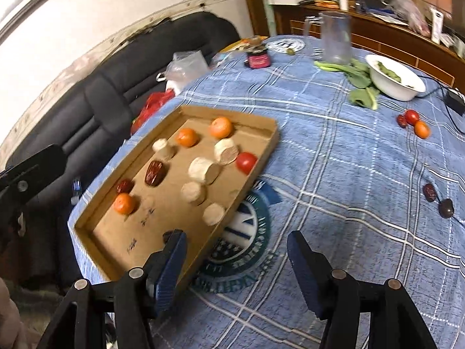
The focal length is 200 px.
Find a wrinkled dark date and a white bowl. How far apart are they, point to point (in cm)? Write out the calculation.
Wrinkled dark date: at (156, 172), depth ≈ 28.8 cm
White bowl: at (398, 91), depth ≈ 27.5 cm
Gap across the image ≈ 47.7 cm
Depth gap = 28.8 − 27.5 = 1.3 cm
Distance = √(gap across the image² + depth gap²) = √(47.7² + 1.3²) = 47.7 cm
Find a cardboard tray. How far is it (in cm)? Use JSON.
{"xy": [119, 243], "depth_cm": 24.7}
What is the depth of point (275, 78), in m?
0.411
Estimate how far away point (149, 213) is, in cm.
26.9
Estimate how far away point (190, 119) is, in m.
0.382
